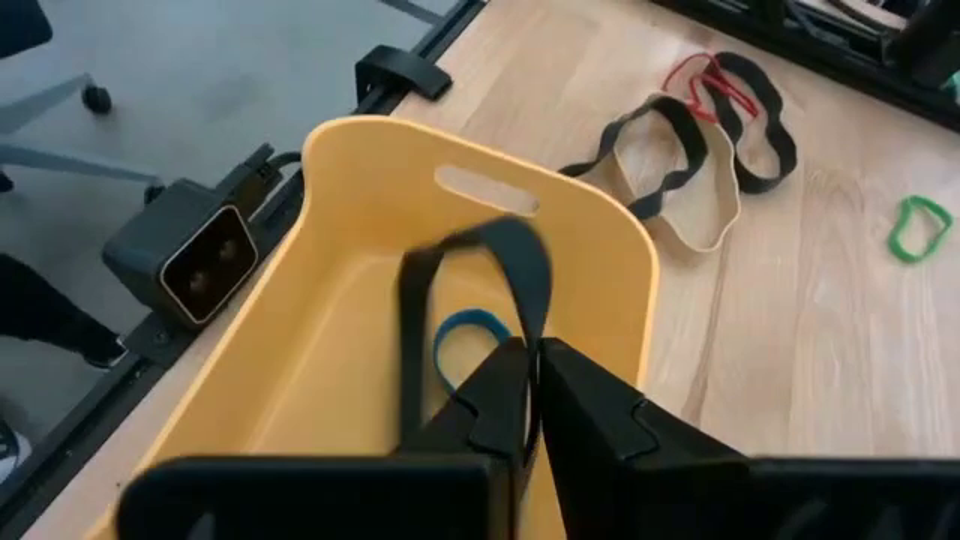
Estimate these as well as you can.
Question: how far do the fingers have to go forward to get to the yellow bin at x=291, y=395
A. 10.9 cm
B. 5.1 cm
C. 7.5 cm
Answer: C

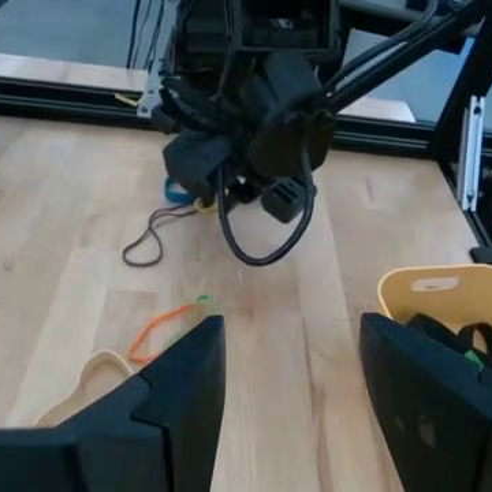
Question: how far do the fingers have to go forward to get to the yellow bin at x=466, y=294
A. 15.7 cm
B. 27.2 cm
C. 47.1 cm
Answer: B

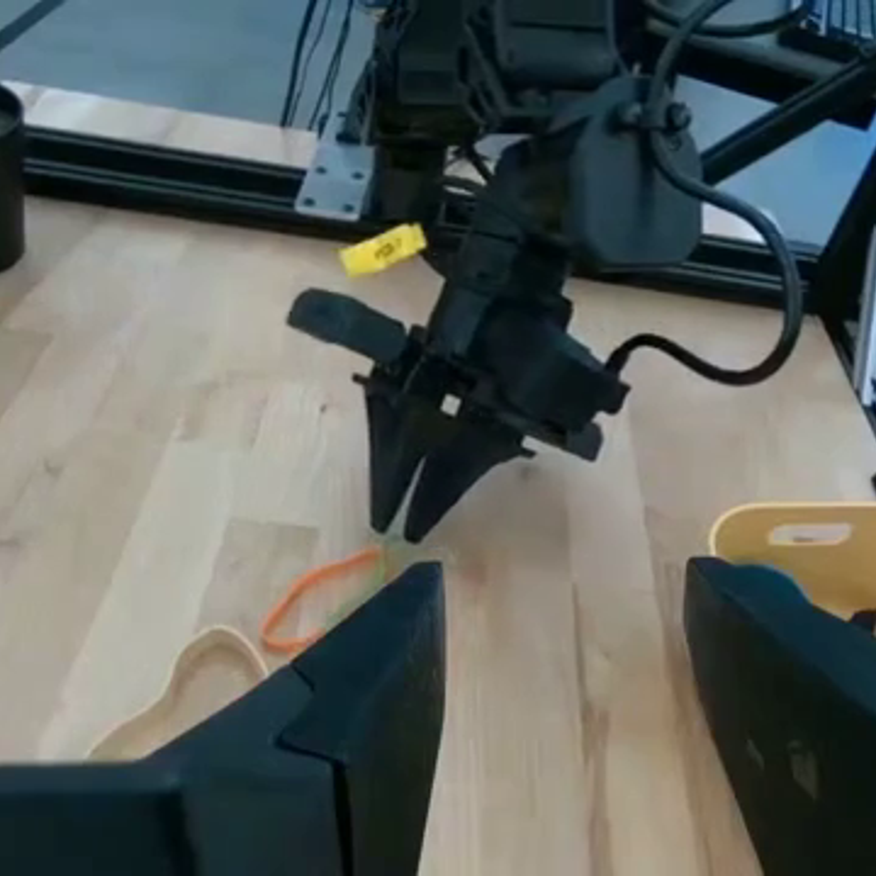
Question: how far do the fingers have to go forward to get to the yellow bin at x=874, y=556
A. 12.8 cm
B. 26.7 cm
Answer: B

